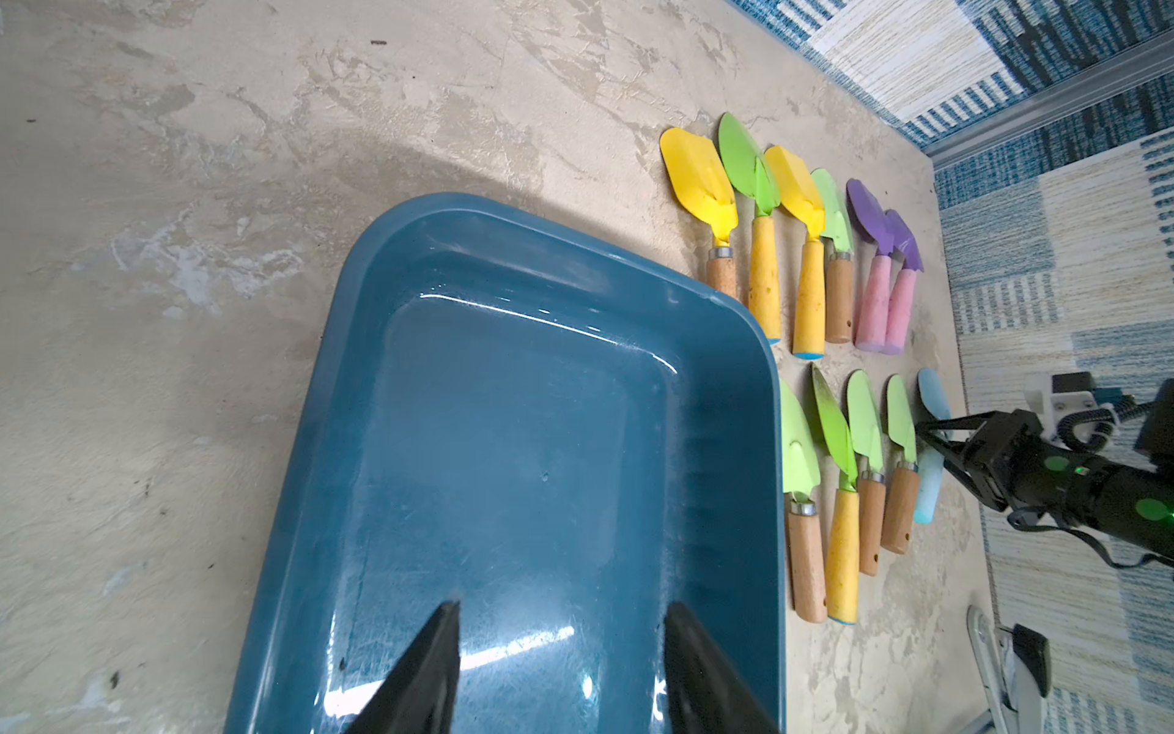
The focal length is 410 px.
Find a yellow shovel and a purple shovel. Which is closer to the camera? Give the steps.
Yellow shovel: pixel (703, 189), depth ≈ 30.5 cm
Purple shovel: pixel (866, 207), depth ≈ 46.5 cm
Comparison: 30.5 < 46.5
Answer: yellow shovel
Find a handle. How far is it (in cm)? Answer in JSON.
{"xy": [845, 521], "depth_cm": 35.6}
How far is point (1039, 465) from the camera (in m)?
0.370
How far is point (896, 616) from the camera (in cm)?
41.4
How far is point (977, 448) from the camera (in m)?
0.405
